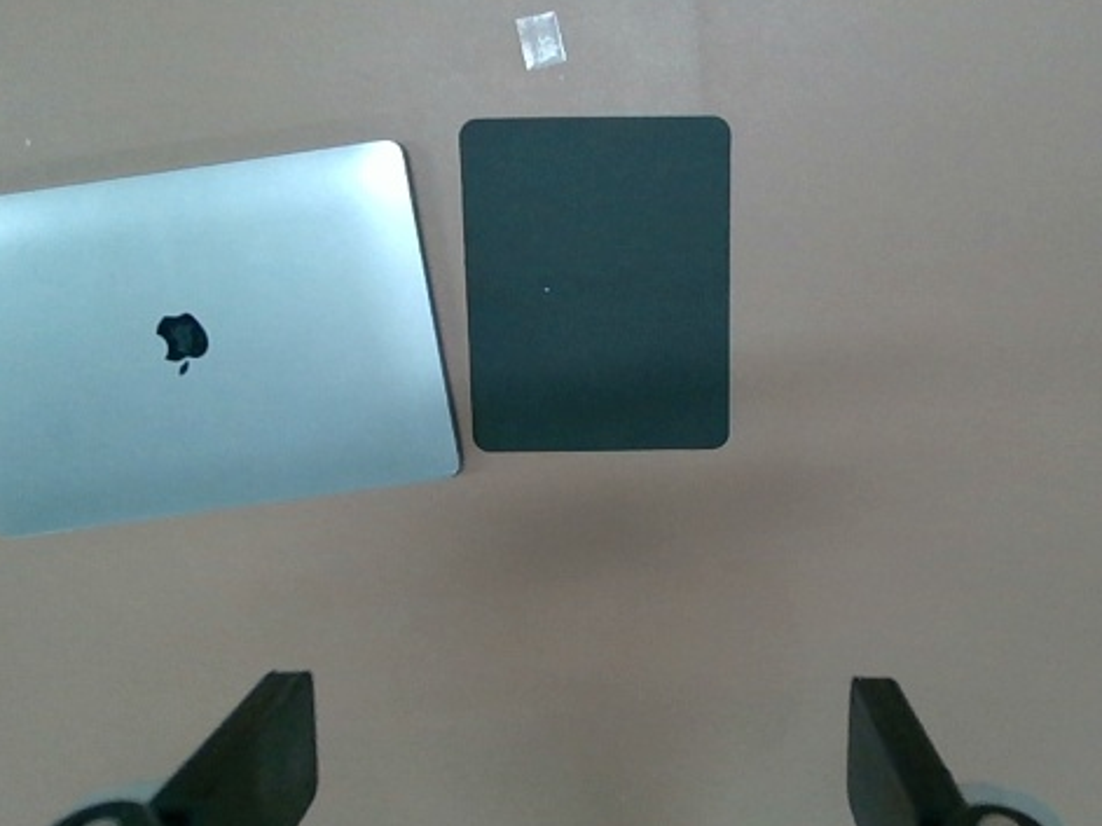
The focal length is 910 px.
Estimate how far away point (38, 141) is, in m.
0.541
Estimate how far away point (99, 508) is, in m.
0.573
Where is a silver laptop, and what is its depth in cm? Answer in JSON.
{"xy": [195, 338], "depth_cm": 55.1}
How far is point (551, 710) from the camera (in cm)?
61.6
